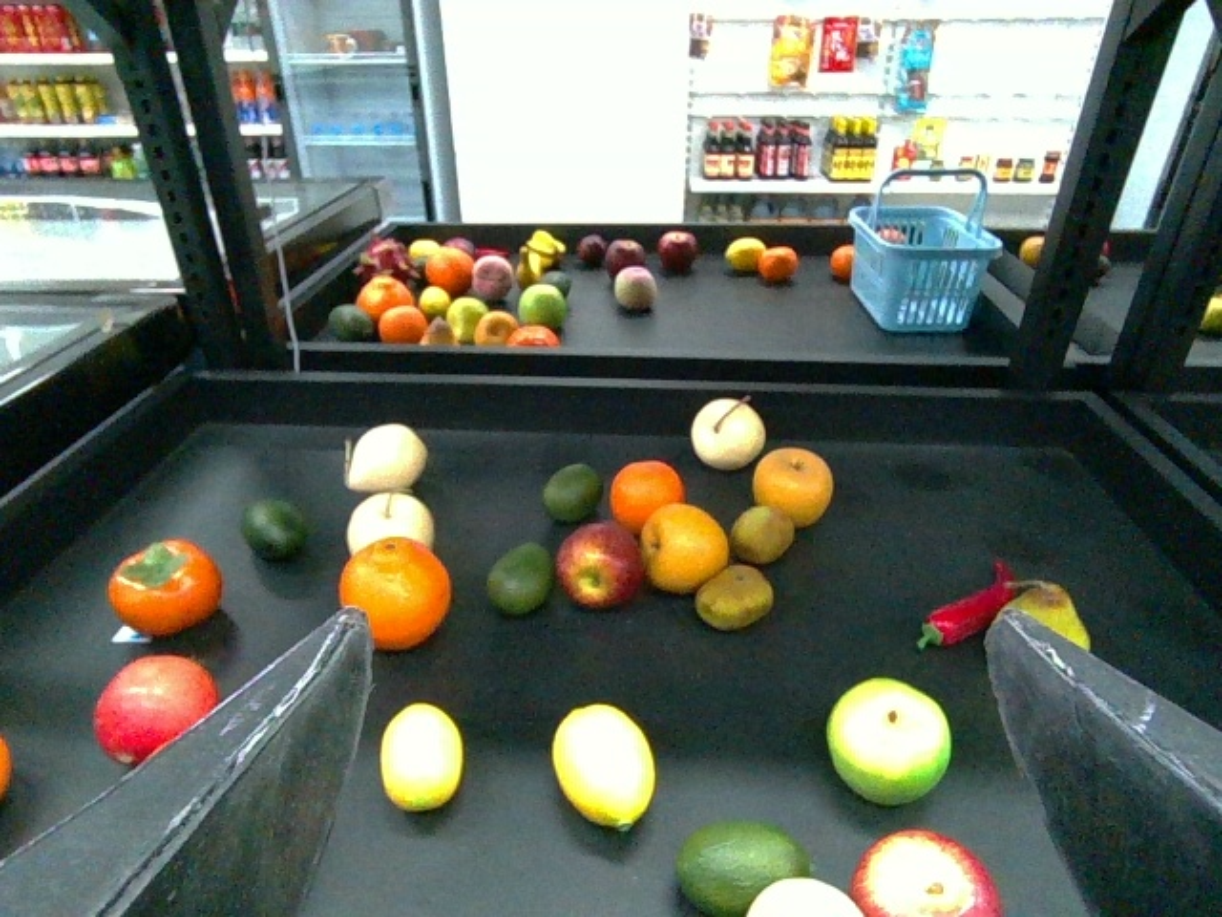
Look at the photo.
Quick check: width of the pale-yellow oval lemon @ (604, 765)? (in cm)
8.5 centimetres
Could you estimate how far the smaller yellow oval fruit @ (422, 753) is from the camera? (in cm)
53.3 centimetres
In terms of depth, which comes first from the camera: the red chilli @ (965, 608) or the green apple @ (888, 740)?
the green apple
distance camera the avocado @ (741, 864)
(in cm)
46.4 centimetres
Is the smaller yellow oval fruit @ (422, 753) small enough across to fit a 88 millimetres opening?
yes
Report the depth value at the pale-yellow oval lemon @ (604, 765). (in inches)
20.5 inches
